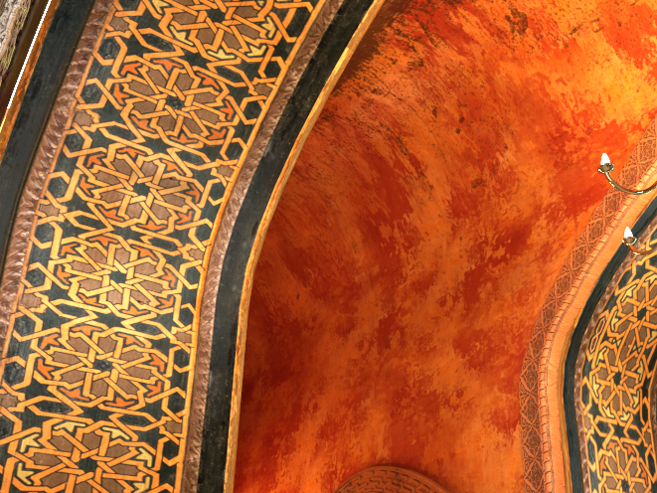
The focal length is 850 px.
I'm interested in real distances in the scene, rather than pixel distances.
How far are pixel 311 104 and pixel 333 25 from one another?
36cm

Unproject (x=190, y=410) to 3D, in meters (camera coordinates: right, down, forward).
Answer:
(-0.55, 0.68, 3.58)

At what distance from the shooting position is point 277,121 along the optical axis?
3.86 m

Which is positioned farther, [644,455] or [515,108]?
[515,108]

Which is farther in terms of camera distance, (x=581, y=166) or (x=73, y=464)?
(x=581, y=166)

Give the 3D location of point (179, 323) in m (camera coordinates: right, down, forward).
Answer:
(-0.61, 0.33, 3.71)

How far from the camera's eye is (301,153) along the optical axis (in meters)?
6.74

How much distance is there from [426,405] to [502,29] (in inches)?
102

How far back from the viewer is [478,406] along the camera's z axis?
17.8ft

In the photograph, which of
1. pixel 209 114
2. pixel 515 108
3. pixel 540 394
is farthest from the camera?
pixel 515 108

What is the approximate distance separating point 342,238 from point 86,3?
3.88 metres

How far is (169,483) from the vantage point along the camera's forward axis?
11.2ft

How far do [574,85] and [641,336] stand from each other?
1.68m

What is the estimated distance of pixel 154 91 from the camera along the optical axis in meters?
3.64

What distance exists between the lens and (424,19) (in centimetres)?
542

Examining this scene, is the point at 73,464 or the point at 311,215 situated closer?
the point at 73,464

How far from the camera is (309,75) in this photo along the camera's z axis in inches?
150

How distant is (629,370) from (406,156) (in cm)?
228

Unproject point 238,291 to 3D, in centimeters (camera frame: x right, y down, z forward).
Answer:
(-39, 21, 392)

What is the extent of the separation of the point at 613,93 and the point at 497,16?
883 mm

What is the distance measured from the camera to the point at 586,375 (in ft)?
16.7

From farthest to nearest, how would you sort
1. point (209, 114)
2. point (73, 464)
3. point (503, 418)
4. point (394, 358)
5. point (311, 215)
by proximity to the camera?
point (311, 215)
point (394, 358)
point (503, 418)
point (209, 114)
point (73, 464)

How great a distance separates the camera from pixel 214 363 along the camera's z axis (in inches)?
147
